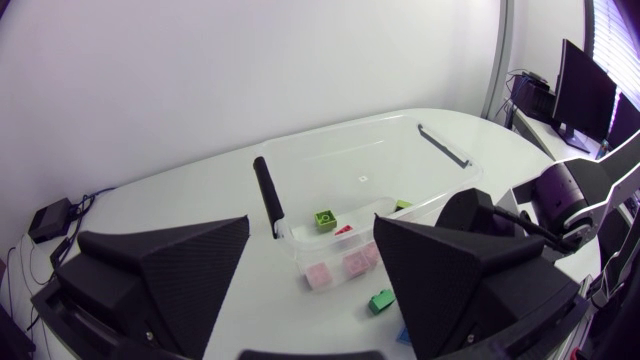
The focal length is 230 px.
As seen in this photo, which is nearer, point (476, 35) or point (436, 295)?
point (436, 295)

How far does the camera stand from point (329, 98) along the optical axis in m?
0.686

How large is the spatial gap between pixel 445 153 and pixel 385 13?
533 millimetres

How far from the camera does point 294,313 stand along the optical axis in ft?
0.916

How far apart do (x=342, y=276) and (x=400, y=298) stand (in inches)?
9.93

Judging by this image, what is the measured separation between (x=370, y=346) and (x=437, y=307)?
0.907 feet

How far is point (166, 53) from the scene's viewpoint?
415 millimetres

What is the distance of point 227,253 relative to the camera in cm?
7.9

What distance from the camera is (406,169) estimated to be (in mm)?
415

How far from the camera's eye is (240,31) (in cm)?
46.9

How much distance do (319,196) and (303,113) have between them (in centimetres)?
35.9

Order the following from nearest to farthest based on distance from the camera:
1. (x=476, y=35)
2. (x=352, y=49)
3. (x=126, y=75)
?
(x=126, y=75) < (x=352, y=49) < (x=476, y=35)

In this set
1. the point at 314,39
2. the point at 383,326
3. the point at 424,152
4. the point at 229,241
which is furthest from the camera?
the point at 314,39

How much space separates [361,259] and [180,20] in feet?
1.968

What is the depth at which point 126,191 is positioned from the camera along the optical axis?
494 millimetres

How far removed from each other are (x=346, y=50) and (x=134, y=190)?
2.441 feet

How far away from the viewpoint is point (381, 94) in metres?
0.761

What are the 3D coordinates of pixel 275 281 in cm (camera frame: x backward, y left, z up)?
(-32.4, 5.6, -18.9)

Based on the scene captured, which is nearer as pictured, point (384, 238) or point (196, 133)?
point (384, 238)

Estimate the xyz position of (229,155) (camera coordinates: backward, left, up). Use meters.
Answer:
(-0.613, 0.229, 0.022)

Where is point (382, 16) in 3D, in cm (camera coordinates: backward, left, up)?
(-58.7, -22.9, 46.7)

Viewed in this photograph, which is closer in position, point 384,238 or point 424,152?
point 384,238

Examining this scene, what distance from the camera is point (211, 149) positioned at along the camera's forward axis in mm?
611
